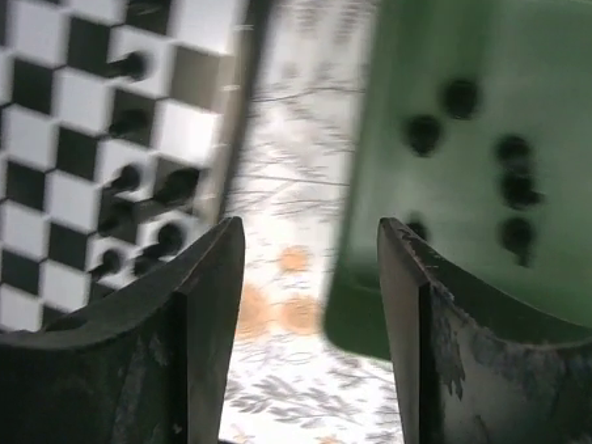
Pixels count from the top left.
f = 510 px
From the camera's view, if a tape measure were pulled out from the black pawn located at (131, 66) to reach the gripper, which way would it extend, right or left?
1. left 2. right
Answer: 2
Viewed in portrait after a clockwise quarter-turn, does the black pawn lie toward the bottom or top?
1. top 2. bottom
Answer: 1
